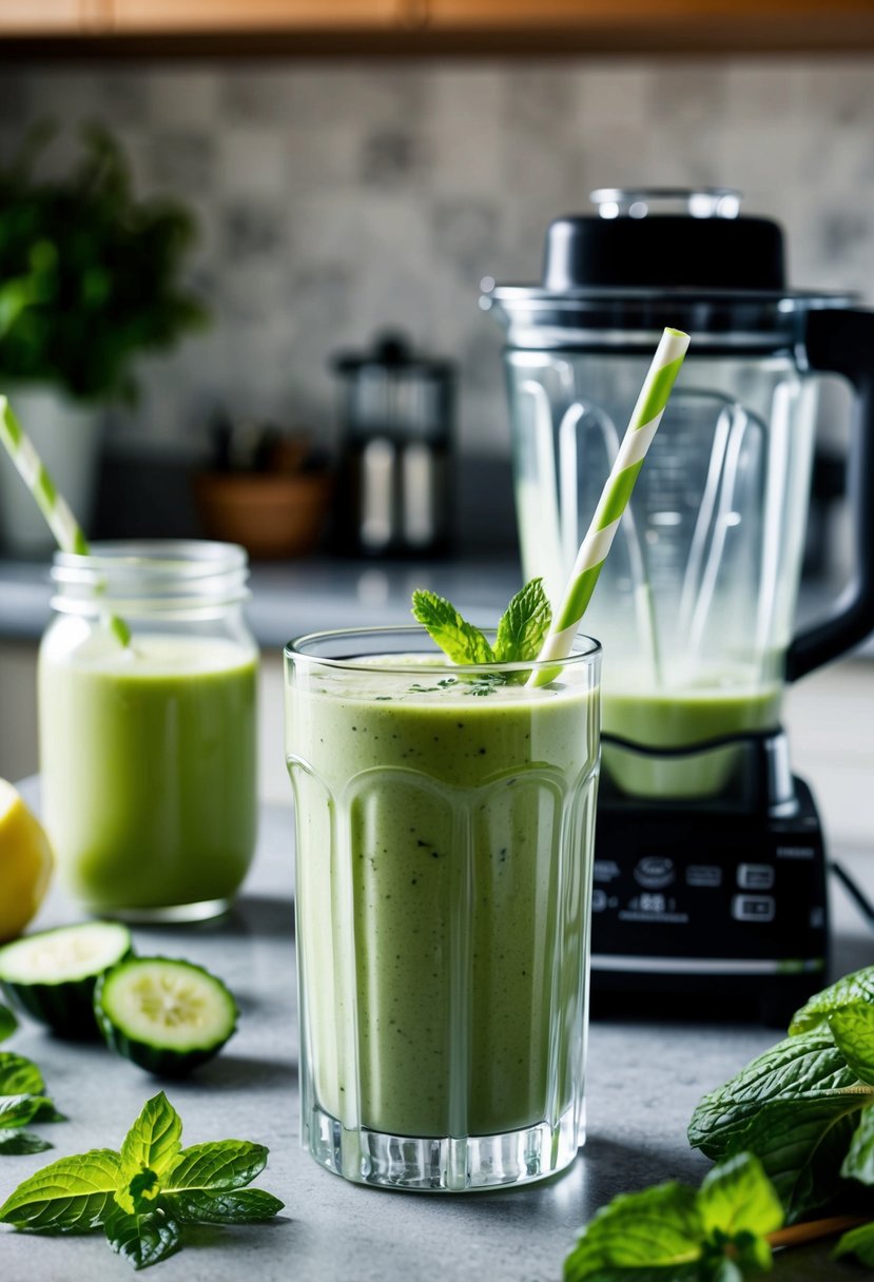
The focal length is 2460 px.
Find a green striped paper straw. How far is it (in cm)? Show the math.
Pixel: (613, 499)
Edge pixels: (541, 683), (679, 330)
Span in the image = √((679 − 541)² + (683 − 330)²) = 379 px
Actual span ≈ 9.7 cm
Depth = focal length × actual span ÷ span in the image = 2460 × 9.7 ÷ 379 = 63.0 cm
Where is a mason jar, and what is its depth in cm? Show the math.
Pixel: (149, 729)
Edge pixels: (149, 541), (152, 920)
Span in the image = √((152 − 149)² + (920 − 541)²) = 379 px
Actual span ≈ 12.8 cm
Depth = focal length × actual span ÷ span in the image = 2460 × 12.8 ÷ 379 = 83.1 cm
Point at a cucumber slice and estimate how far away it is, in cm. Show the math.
Pixel: (164, 1013)
Edge pixels: (94, 995), (235, 1031)
Span in the image = √((235 − 94)² + (1031 − 995)²) = 146 px
Actual span ≈ 4.1 cm
Depth = focal length × actual span ÷ span in the image = 2460 × 4.1 ÷ 146 = 69.1 cm
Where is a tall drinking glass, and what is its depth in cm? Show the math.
Pixel: (440, 908)
Edge pixels: (421, 630), (451, 1188)
Span in the image = √((451 − 421)² + (1188 − 630)²) = 559 px
Actual span ≈ 14.4 cm
Depth = focal length × actual span ÷ span in the image = 2460 × 14.4 ÷ 559 = 63.4 cm
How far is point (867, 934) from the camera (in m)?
0.815
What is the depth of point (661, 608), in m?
0.797
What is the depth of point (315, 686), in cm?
63.5
